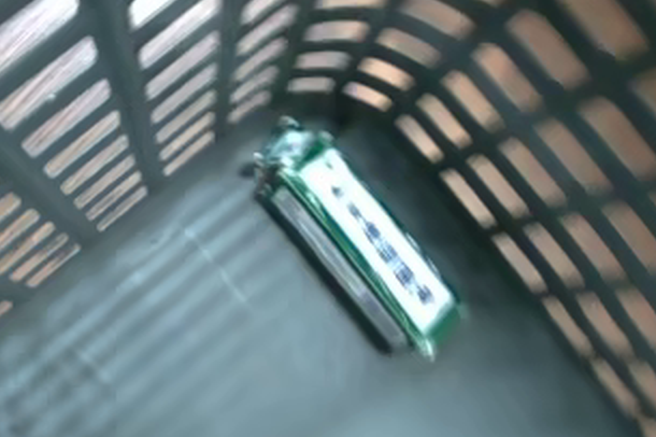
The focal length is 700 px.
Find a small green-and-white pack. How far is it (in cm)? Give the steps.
Position in the image: (360, 246)
Edge pixels: (271, 139), (435, 340)
Apparent size = √((435 - 271)² + (340 - 139)²) = 259 px
Physical size ≈ 11.0 cm
Distance from the camera = focal length · physical size / apparent size = 700 · 11.0 / 259 = 29.7 cm
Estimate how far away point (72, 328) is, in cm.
29.9
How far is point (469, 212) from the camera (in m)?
0.300
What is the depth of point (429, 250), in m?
0.317
